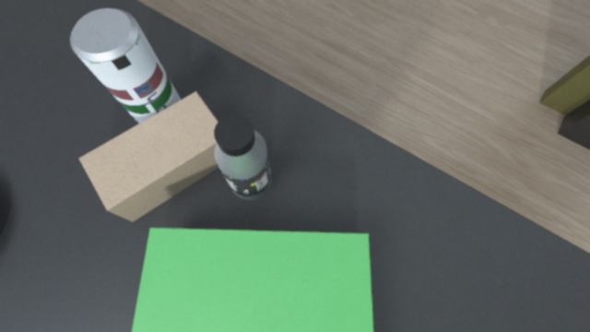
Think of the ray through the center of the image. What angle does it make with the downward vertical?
21 degrees.

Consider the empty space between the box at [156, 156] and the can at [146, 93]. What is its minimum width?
0.6cm.

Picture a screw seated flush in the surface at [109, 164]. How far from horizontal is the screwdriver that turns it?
90 degrees.

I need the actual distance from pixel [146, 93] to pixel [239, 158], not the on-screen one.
11.9cm.

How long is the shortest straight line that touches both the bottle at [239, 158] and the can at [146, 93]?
8.3cm.

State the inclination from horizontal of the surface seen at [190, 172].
90 degrees.

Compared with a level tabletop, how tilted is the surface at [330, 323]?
0 degrees.

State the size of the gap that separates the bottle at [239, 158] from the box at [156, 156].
1.0cm.

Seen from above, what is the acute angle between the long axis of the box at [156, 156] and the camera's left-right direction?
36 degrees.

